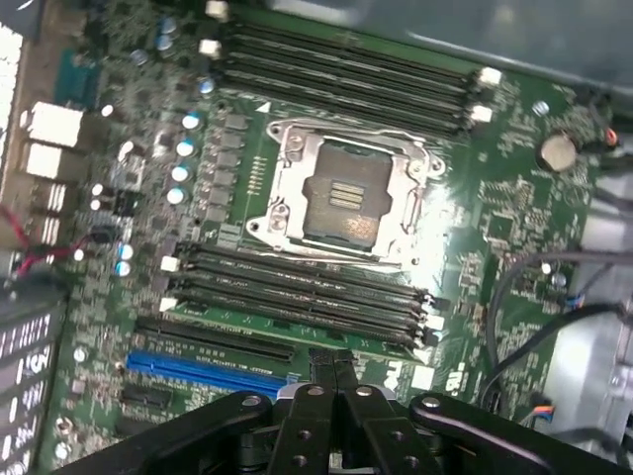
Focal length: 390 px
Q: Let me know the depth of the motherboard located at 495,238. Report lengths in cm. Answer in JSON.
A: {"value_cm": 22.7}
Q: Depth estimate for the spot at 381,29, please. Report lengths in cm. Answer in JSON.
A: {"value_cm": 21.2}
